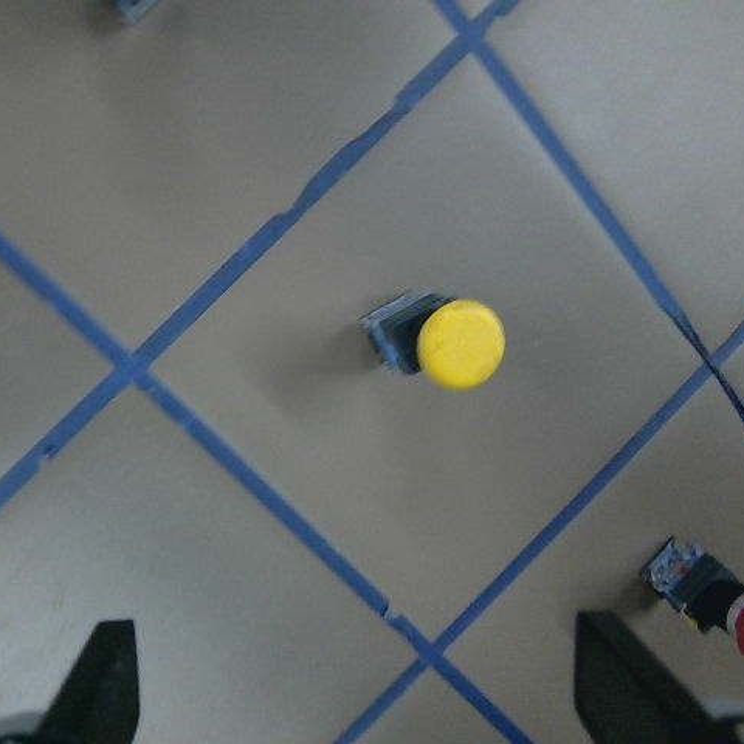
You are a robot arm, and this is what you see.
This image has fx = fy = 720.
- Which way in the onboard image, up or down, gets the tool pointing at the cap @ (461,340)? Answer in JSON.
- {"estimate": "up"}
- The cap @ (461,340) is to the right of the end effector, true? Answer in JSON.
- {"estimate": true}
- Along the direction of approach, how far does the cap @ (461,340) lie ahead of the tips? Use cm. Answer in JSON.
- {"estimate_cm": 14.2}
